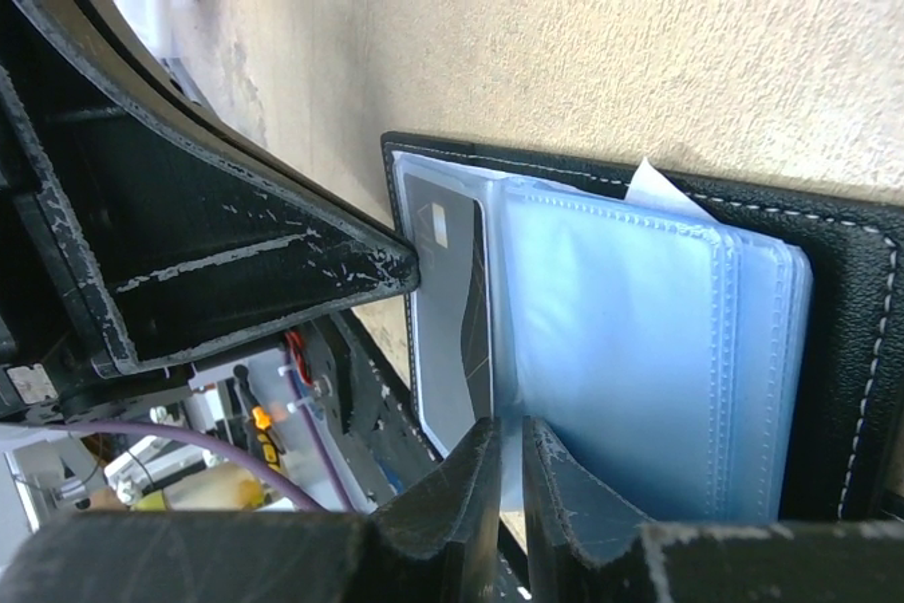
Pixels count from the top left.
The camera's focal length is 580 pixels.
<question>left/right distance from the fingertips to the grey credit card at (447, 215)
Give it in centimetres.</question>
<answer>Left: 1.5 cm</answer>
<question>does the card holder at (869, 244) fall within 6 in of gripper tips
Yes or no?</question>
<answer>Yes</answer>
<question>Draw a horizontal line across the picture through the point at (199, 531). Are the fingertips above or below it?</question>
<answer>Above</answer>
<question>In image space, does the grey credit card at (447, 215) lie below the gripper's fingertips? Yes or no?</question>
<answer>No</answer>
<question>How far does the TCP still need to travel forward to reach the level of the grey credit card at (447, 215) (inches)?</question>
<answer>1.6 in</answer>
